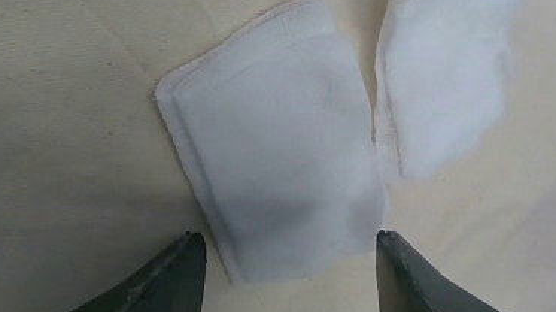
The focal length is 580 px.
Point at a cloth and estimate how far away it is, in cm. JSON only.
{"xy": [264, 114], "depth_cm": 14.3}
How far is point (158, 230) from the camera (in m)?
0.138
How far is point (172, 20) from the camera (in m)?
0.124
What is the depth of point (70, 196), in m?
0.122
